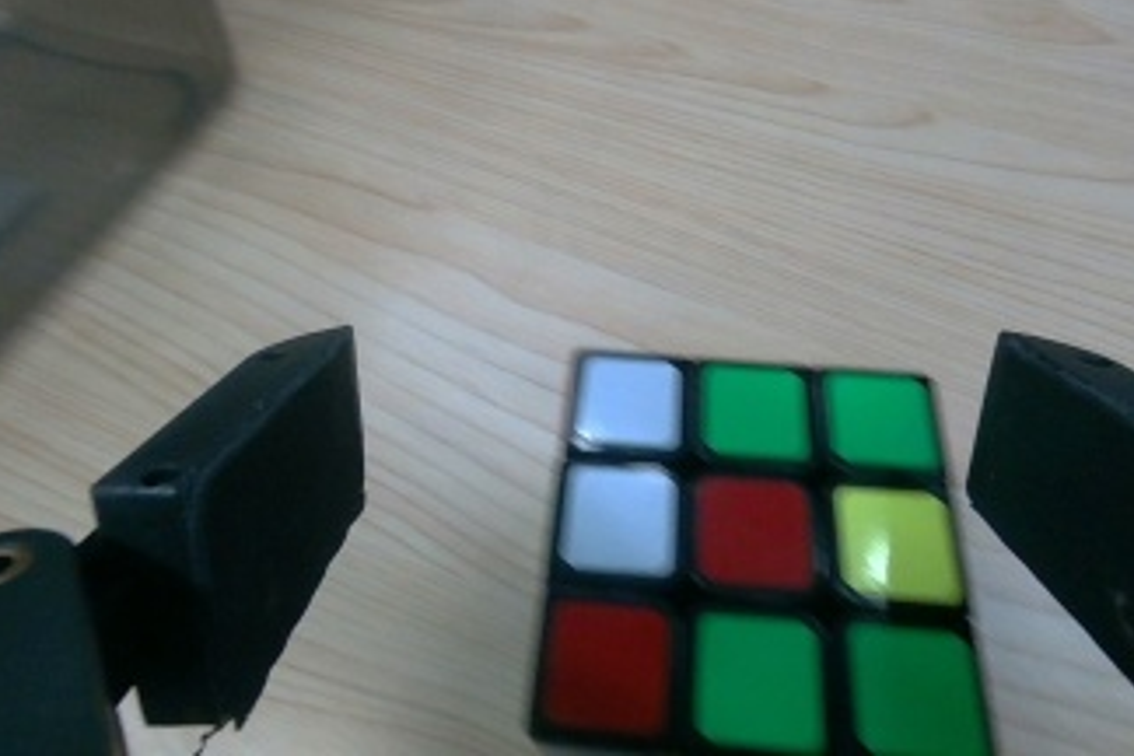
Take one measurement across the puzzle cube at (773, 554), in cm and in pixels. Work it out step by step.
True size ~ 5.3 cm
Endpoints: (550, 551), (956, 558)
Size in the image = sqrt((956 - 550)**2 + (558 - 551)**2) = 406 px
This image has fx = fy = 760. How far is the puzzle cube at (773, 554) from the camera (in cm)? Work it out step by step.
Distance from the camera = focal length * true size / size in the image = 760 * 5.3 / 406 = 9.9 cm
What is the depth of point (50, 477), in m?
0.173
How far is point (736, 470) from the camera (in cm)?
10.7
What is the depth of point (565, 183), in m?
0.218
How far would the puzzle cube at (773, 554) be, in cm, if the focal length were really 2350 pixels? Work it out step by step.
Distance from the camera = focal length * true size / size in the image = 2350 * 5.3 / 406 = 30.7 cm
